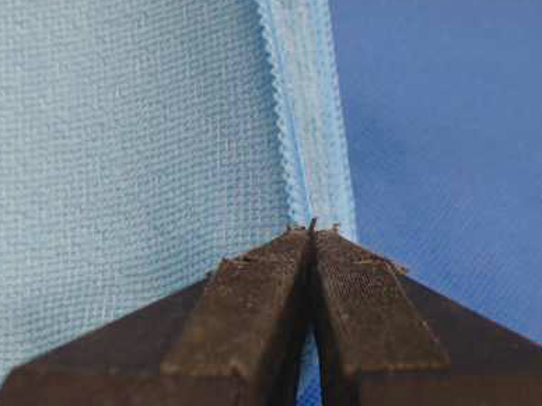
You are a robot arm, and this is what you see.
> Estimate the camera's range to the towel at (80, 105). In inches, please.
7.8 in
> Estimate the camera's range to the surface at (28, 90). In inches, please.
7.9 in
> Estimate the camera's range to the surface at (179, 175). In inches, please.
7.3 in
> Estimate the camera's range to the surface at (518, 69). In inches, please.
8.9 in
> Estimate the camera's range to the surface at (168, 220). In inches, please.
7.3 in
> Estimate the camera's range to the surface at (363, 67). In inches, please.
8.9 in
